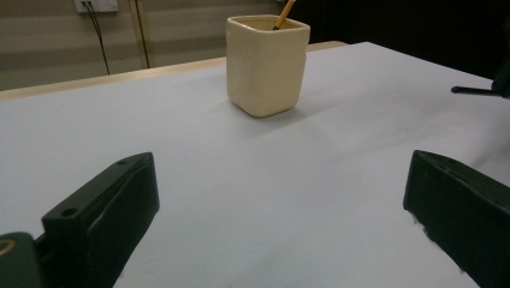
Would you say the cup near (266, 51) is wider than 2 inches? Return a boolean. true
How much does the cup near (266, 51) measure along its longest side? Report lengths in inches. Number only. 5.4
